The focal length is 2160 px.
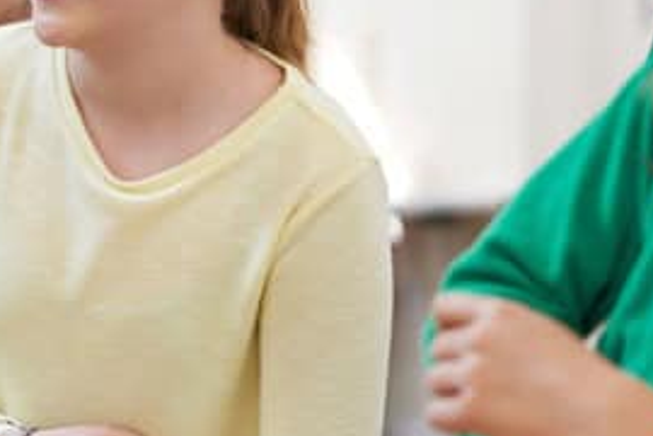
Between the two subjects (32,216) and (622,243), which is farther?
(32,216)

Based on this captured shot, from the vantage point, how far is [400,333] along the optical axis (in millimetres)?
6916

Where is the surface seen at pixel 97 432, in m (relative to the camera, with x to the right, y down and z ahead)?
(-0.17, 0.16, 1.65)

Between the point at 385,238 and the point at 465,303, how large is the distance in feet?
1.27

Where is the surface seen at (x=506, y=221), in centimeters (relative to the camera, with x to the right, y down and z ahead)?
(12, 0, 143)

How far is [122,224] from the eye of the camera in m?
1.66

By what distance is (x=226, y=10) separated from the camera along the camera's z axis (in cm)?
184

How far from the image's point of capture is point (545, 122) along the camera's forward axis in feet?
20.3

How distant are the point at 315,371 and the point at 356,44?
5239 mm

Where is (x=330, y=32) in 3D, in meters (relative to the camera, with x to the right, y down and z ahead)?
(0.01, -0.60, 6.99)

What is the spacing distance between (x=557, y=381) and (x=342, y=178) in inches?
16.9

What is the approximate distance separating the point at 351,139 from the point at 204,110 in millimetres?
120

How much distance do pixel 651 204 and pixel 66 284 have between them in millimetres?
488

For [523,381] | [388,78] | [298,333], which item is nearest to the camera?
[523,381]

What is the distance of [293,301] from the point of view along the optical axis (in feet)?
5.40

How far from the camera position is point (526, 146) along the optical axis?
621 centimetres

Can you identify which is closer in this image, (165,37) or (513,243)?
(513,243)

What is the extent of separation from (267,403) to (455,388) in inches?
14.4

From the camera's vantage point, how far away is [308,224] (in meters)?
1.66

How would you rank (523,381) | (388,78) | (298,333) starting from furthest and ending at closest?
(388,78), (298,333), (523,381)

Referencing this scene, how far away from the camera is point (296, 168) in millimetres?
1675

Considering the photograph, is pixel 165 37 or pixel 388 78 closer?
pixel 165 37

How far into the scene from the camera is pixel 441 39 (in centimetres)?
653
